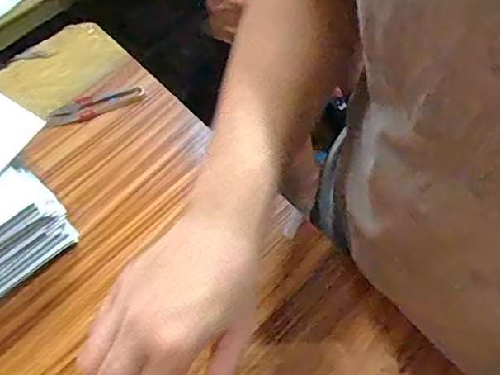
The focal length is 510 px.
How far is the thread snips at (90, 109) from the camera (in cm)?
55.7
